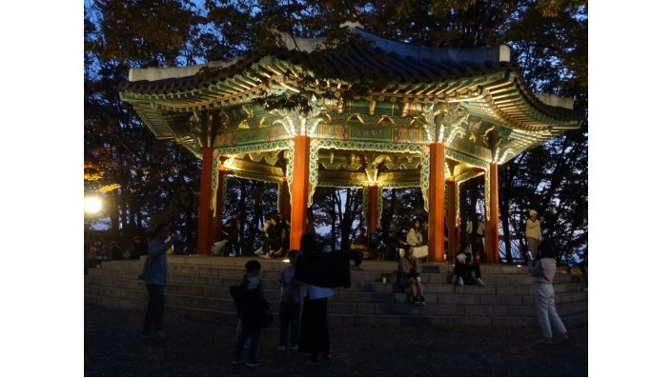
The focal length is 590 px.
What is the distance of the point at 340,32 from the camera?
39.9ft

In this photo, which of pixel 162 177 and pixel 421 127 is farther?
pixel 162 177

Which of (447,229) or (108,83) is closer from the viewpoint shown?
(447,229)

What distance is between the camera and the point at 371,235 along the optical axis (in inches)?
707

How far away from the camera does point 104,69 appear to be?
1027 inches

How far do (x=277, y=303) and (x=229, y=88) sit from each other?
520 centimetres

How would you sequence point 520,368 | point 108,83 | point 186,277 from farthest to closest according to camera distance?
point 108,83 → point 186,277 → point 520,368

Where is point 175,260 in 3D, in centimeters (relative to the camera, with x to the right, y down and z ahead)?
(-384, 172, 1408)

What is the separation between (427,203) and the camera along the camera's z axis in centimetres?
1381

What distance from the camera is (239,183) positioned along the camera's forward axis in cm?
3050

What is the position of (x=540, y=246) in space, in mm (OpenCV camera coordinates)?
(3147, 878, 9008)

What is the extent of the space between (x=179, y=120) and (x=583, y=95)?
1654 cm

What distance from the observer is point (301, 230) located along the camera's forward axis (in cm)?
1310

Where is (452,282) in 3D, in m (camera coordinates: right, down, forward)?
(2.35, 1.88, 11.84)

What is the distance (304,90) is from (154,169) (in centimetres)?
1538

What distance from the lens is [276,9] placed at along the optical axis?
1042 centimetres

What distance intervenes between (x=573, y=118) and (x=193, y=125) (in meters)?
10.4

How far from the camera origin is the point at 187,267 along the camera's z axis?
13.1 metres

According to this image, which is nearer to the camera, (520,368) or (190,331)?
(520,368)

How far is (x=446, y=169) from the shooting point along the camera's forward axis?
1816 cm

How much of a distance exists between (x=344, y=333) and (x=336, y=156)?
10247 mm

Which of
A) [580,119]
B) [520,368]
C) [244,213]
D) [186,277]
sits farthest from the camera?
[244,213]

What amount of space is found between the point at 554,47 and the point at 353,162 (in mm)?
7098
